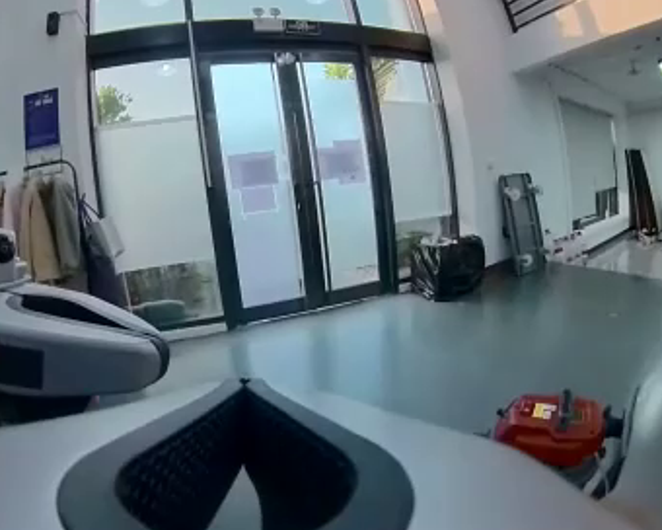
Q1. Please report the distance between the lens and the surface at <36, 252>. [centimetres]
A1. ~114.3 centimetres

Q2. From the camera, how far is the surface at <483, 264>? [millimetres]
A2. ~3021 millimetres

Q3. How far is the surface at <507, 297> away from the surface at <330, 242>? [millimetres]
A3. ~1767 millimetres

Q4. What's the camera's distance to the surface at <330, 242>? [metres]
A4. ~2.852 metres

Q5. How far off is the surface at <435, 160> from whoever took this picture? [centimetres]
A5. ~326.0 centimetres

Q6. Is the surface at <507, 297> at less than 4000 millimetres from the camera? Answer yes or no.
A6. yes

